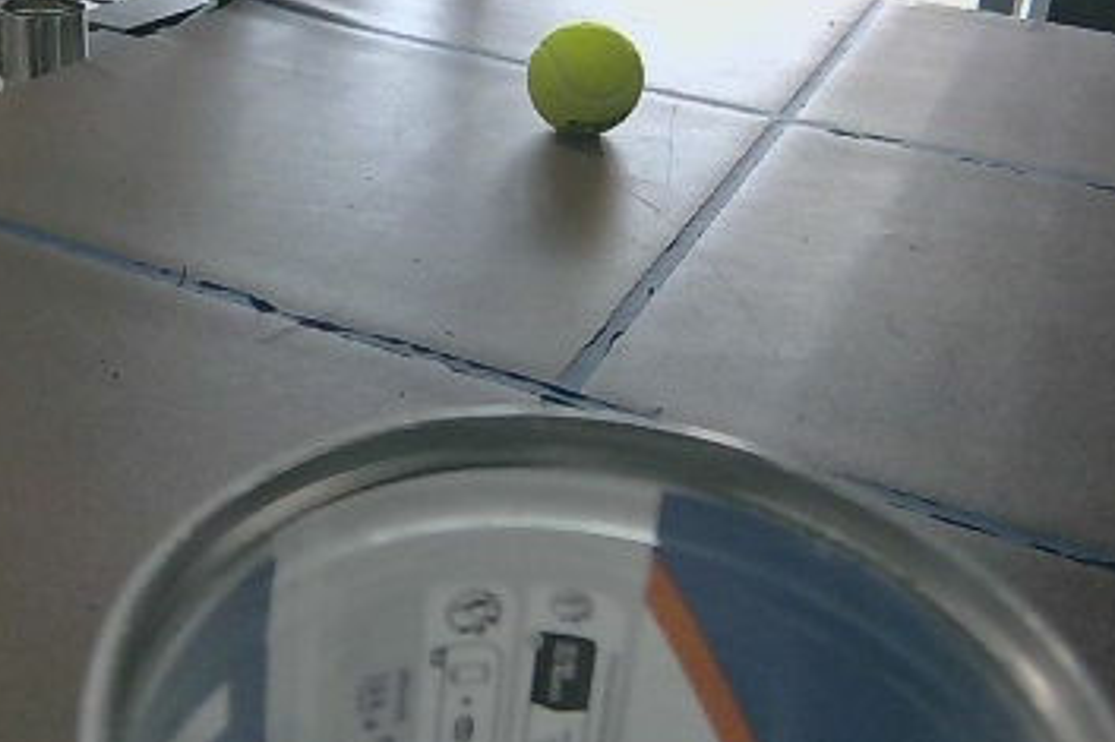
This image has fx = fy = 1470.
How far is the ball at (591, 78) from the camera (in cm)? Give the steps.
Real size ≈ 6.5 cm
Opposite edges: (529, 78), (642, 78)
Size in the image = 642 − 529 = 113 px
Depth = focal length × real size ÷ size in the image = 1470 × 6.5 ÷ 113 = 84.6 cm
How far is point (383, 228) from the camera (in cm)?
71.1
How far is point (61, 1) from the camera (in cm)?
96.0
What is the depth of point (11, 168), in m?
0.747
